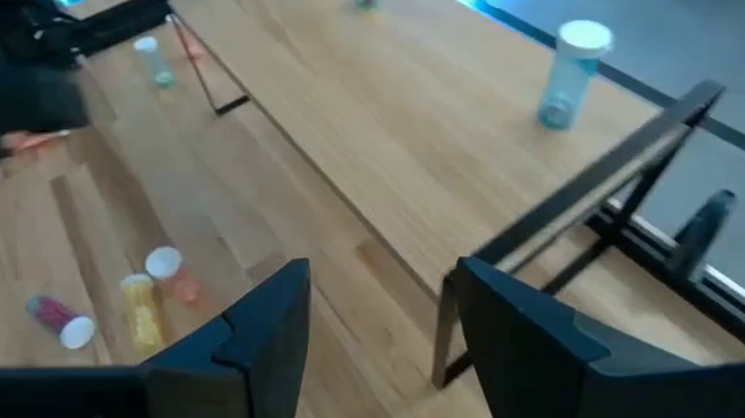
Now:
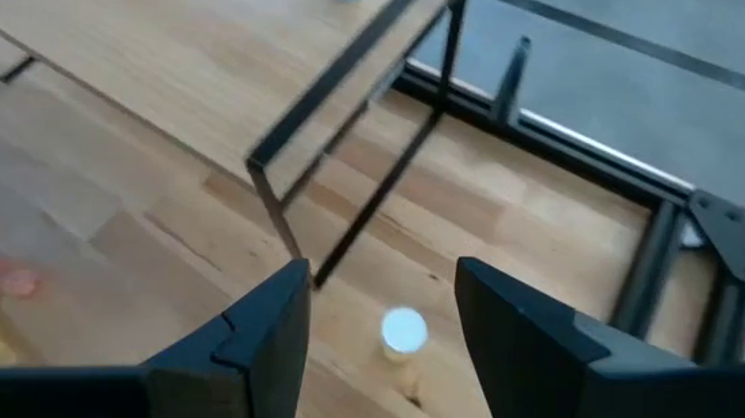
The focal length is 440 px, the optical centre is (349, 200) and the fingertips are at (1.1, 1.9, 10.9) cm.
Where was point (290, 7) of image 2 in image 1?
[497, 126]
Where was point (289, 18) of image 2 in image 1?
[494, 136]
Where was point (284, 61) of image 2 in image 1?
[483, 177]
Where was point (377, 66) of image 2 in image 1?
[579, 208]
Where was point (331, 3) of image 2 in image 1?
[535, 130]
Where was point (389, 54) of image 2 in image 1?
[592, 198]
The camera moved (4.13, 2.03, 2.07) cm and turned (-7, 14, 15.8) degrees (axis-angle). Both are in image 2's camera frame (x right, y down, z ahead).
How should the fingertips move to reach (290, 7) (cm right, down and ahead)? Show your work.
Same point in image 1: (497, 126)
Lens distortion: small
Corrected for the turn = (497, 126) rotated by (7, -14, -15.8) degrees = (356, 51)
Parallax in x = 356 − 290 = 66 px
Pixels from centre = 356 − 349 = 7 px
Depth = (focal length × move right − pixels from centre × move ahead) ÷ parallax = (440 × 4.13 − 7 × 2.07) ÷ 66 = (1817.2 − 14.49) ÷ 66 = 1802.71 ÷ 66 = 27.3 cm
Right of the camera = (x − centre x) × depth ÷ focal length = (290 − 349) × 27.3 ÷ 440 = -3.7 cm
Down from the camera = (y − centre y) × depth ÷ focal length = (7 − 200) × 27.3 ÷ 440 = -12.0 cm
From the fingertips = (right, down, depth) − fingertips = (-3.7, -12.0, 27.3) − (1.1, 1.9, 10.9) = (-4.8, -13.9, 16.4) cm
Between the fingers? no
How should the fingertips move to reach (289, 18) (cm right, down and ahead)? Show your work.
Same point in image 1: (494, 136)
Lens distortion: small
Corrected for the turn = (494, 136) rotated by (7, -14, -15.8) degrees = (356, 62)
Parallax in x = 356 − 289 = 67 px
Pixels from centre = 356 − 349 = 7 px
Depth = (focal length × move right − pixels from centre × move ahead) ÷ parallax = (440 × 4.13 − 7 × 2.07) ÷ 67 = (1817.2 − 14.49) ÷ 67 = 1802.71 ÷ 67 = 26.9 cm
Right of the camera = (x − centre x) × depth ÷ focal length = (289 − 349) × 26.9 ÷ 440 = -3.7 cm
Down from the camera = (y − centre y) × depth ÷ focal length = (18 − 200) × 26.9 ÷ 440 = -11.1 cm
From the fingertips = (right, down, depth) − fingertips = (-3.7, -11.1, 26.9) − (1.1, 1.9, 10.9) = (-4.8, -13.0, 16.0) cm
Between the fingers? no
